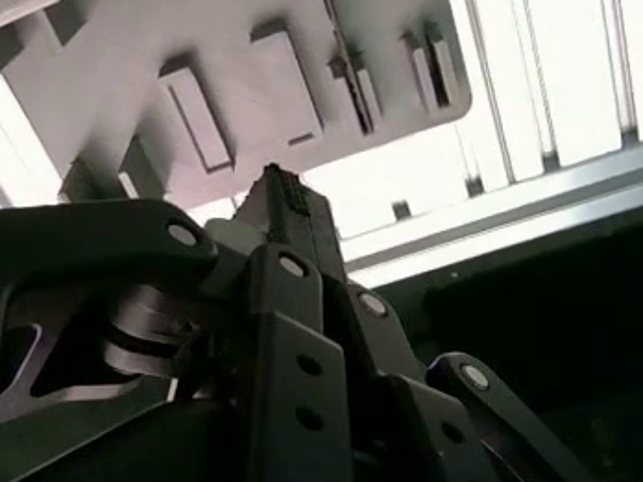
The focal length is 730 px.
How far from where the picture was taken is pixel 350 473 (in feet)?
0.262

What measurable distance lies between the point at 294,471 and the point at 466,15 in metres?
0.313

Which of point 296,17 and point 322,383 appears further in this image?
point 296,17

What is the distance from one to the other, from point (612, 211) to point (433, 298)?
1015 millimetres

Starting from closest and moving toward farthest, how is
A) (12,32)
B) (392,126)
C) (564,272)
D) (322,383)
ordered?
1. (322,383)
2. (12,32)
3. (392,126)
4. (564,272)

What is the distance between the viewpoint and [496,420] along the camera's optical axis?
114 mm

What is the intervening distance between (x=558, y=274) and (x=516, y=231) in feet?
3.195

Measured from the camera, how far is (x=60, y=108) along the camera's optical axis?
13.89 inches

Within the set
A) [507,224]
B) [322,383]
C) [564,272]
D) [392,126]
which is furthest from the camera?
[564,272]

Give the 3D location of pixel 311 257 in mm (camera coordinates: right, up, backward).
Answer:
(-2, -3, -136)

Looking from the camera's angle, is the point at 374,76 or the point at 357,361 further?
the point at 374,76

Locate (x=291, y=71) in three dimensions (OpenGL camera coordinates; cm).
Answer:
(-1.5, 7.9, -34.2)

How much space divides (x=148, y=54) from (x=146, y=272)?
0.263 m

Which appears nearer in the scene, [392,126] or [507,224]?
[392,126]

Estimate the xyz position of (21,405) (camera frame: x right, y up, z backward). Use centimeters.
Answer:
(-4.2, -2.3, -9.6)

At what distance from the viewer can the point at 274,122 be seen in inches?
14.31

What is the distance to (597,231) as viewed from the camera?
1.365 m

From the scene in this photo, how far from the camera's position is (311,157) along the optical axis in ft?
1.230

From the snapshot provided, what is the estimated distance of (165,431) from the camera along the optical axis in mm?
80

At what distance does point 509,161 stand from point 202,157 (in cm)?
15.9

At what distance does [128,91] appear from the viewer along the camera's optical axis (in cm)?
35.1

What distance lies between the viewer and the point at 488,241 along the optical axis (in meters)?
0.415
